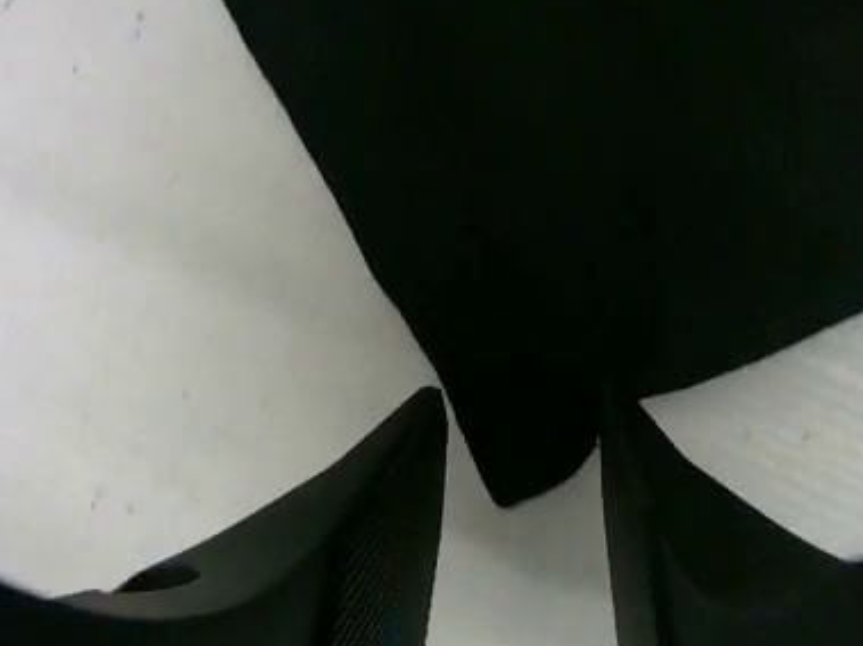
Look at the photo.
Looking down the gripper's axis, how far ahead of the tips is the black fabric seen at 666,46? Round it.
4 centimeters.
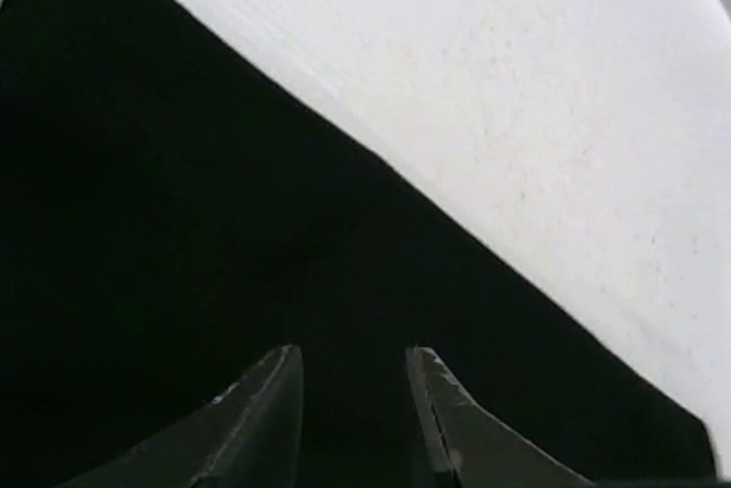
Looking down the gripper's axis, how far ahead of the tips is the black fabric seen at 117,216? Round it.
7 centimeters.
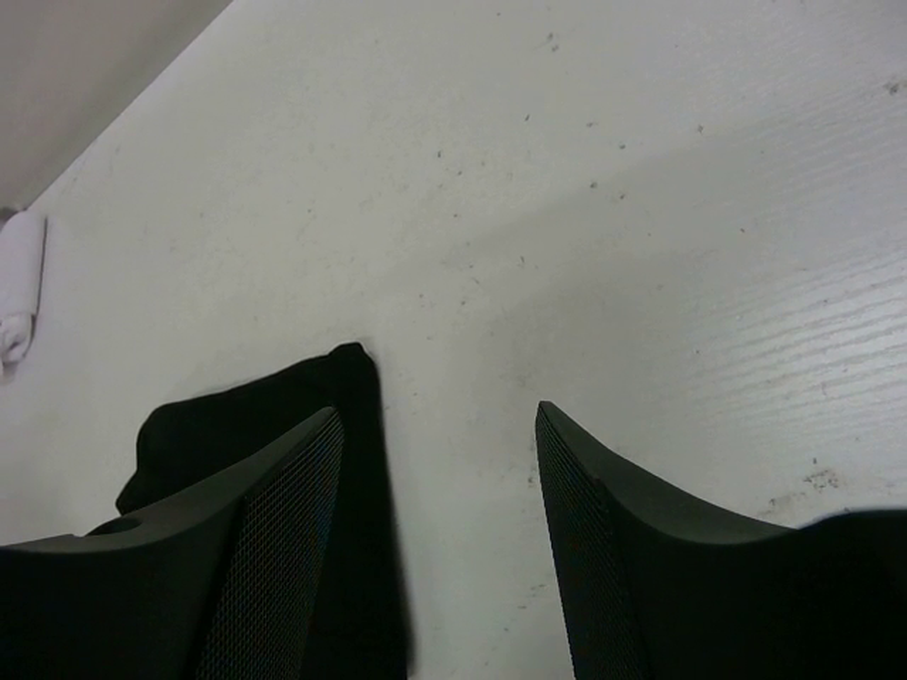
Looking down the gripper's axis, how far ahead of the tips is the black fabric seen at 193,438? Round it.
10 centimeters.
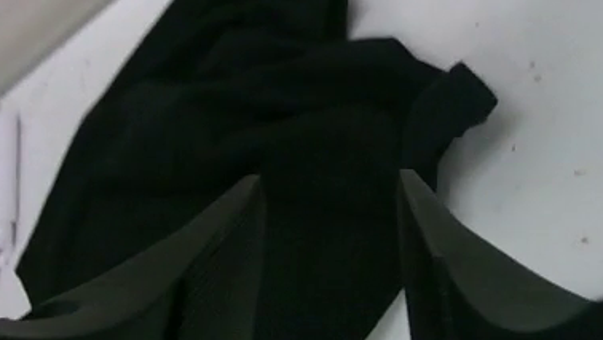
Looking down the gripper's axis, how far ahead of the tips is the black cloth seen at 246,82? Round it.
21 centimeters.
